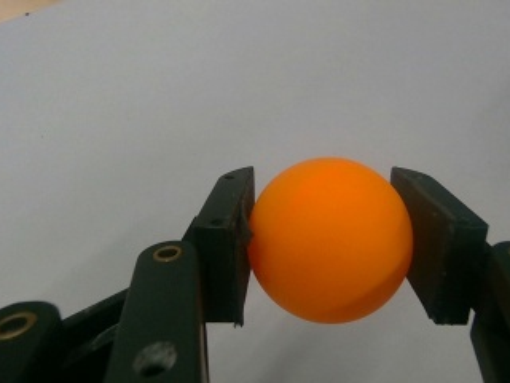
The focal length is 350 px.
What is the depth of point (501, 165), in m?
0.213
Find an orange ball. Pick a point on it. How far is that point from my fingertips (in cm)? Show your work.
Where the fingertips would meet: pixel (317, 197), depth ~ 11.2 cm
Orange ball: pixel (332, 240), depth ~ 8.1 cm
Ahead = object depth - fingertip depth = 8.1 - 11.2 = -3.1 cm
Right of the fingertips ~ 0.1 cm
Down from the fingertips ~ 0.9 cm
Total distance = sqrt(ahead**2 + right**2 + down**2) = sqrt((-3.1)**2 + 0.1**2 + 0.9**2) = 3.2 cm
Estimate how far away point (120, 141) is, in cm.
19.6
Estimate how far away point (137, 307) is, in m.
0.058
